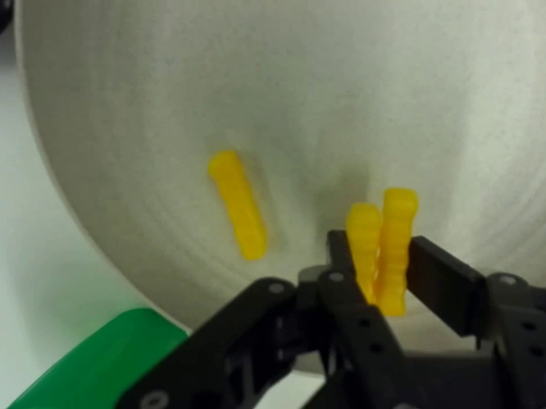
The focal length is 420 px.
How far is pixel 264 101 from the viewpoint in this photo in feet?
0.592

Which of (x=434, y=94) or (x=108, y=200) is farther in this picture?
(x=108, y=200)

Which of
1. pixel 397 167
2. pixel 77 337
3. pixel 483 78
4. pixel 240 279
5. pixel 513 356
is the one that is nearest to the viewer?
pixel 513 356

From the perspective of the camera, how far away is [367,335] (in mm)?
92

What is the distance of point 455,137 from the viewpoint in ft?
0.576

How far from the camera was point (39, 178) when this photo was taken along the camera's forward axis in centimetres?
22.0

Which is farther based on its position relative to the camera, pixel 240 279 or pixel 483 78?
pixel 240 279

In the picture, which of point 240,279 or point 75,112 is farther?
point 240,279

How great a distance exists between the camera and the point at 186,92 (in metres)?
0.183

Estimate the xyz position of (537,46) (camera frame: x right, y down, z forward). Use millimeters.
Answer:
(103, -62, 157)

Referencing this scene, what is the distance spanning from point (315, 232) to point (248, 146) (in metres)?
0.053

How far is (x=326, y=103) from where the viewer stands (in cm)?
17.7

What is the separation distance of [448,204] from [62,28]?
0.581 ft

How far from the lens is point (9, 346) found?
273 mm

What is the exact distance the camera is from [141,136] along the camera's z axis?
193 millimetres

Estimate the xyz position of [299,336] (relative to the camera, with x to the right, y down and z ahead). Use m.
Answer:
(0.008, 0.038, 0.120)

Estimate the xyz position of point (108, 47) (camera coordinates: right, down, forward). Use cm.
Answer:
(-6.7, -6.5, 17.7)

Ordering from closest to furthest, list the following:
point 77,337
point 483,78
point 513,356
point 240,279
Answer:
1. point 513,356
2. point 483,78
3. point 240,279
4. point 77,337

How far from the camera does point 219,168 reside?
7.31 inches

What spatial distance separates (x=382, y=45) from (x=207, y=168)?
0.093 metres

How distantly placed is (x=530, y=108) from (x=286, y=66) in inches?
4.04

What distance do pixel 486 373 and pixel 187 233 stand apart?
0.153 metres

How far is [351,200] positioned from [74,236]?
14.9 centimetres
